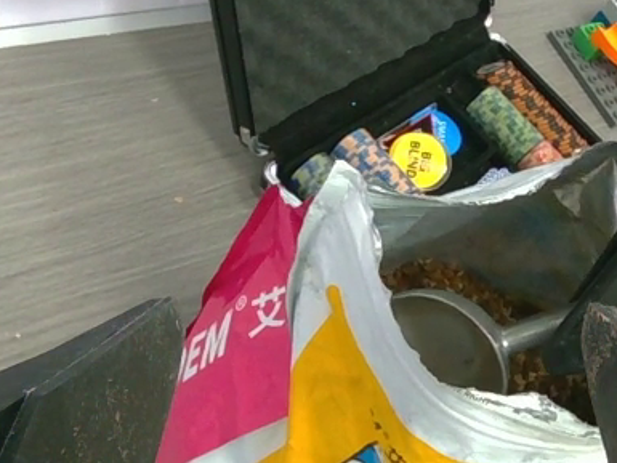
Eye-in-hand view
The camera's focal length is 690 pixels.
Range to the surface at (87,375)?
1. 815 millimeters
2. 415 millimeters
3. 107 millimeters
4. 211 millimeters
3.
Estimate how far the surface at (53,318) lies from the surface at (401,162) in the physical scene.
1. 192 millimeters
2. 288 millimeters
2.
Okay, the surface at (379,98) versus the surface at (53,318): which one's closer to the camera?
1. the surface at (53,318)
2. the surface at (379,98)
1.
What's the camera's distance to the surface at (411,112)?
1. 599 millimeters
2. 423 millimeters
1.
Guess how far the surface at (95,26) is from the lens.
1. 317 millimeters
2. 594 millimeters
2.
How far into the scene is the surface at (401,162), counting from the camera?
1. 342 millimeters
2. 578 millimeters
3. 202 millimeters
2.
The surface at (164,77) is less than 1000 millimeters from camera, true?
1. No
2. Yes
2.
